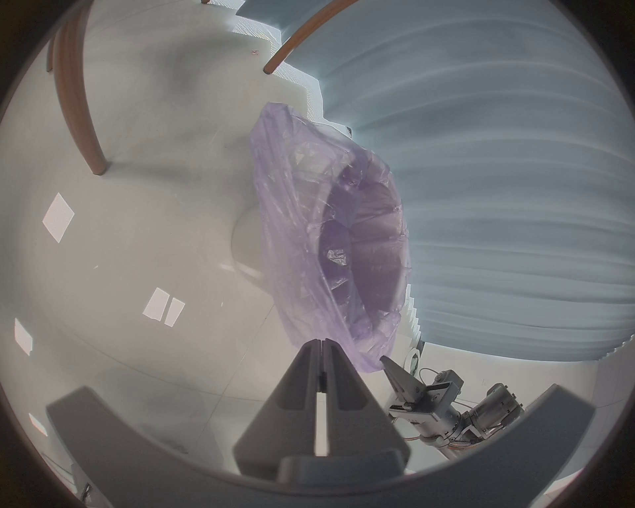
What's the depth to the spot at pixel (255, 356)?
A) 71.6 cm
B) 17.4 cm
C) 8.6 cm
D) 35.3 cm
D) 35.3 cm
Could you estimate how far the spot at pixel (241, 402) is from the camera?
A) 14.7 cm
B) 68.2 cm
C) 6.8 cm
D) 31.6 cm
D) 31.6 cm
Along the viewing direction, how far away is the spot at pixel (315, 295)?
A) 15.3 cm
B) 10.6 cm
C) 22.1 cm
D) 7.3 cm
B) 10.6 cm
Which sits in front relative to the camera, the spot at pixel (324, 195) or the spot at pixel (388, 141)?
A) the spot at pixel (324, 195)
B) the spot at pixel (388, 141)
A) the spot at pixel (324, 195)
